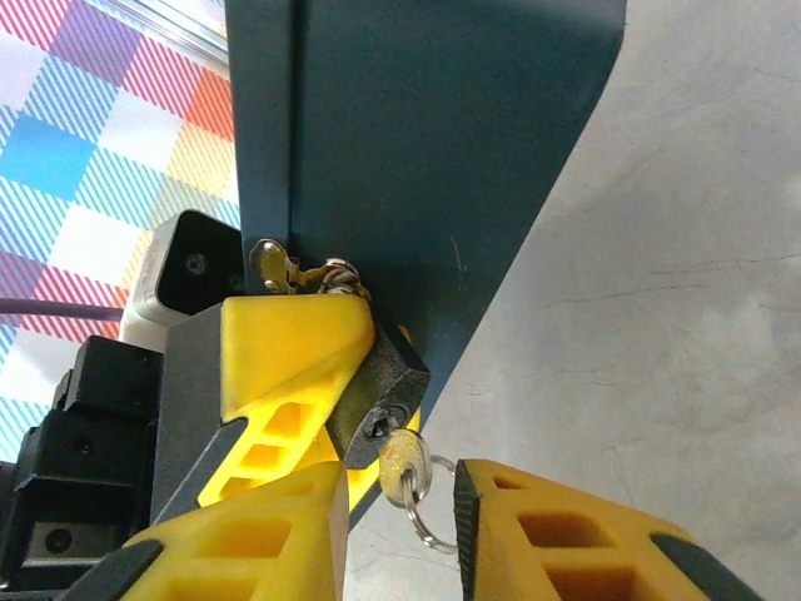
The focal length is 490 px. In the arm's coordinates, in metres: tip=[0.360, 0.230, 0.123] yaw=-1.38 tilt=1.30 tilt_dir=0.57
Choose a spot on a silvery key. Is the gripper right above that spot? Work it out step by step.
Silvery key: at (403, 465)
Going straight down, the gripper lands at: (698, 552)
Offset right in the picture: about -0.012 m
Offset up in the picture: about 0.010 m
Picture right, in the arm's axes = (cos(yaw), sin(yaw)) = (cos(-1.38), sin(-1.38)) = (0.190, -0.982)
Picture up, in the arm's axes = (-sin(yaw), cos(yaw)) = (0.982, 0.190)
Move = offset right * picture right + offset up * picture up = -0.012 * (0.190, -0.982) + 0.010 * (0.982, 0.190) = (0.008, 0.014) m
Target = tip + move = (0.360, 0.230) + (0.008, 0.014) = (0.368, 0.244) m
Length of the move = sqrt(0.008^2 + 0.014^2) = 0.016 m
Lined up (within 0.02 m)? 0.016 < 0.02, so yes
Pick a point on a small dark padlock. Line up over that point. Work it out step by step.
Small dark padlock: at (384, 398)
Going straight down, the gripper lands at: (698, 552)
Offset right in the picture: about -0.006 m
Offset up in the picture: about 0.022 m
Picture right, in the arm's axes = (cos(yaw), sin(yaw)) = (cos(-1.38), sin(-1.38)) = (0.190, -0.982)
Picture up, in the arm's axes = (-sin(yaw), cos(yaw)) = (0.982, 0.190)
Move = offset right * picture right + offset up * picture up = -0.006 * (0.190, -0.982) + 0.022 * (0.982, 0.190) = (0.020, 0.010) m
Target = tip + move = (0.360, 0.230) + (0.020, 0.010) = (0.380, 0.240) m
Length of the move = sqrt(0.020^2 + 0.010^2) = 0.022 m
Already lined up (within 0.02 m)? 0.022 >= 0.02, so no
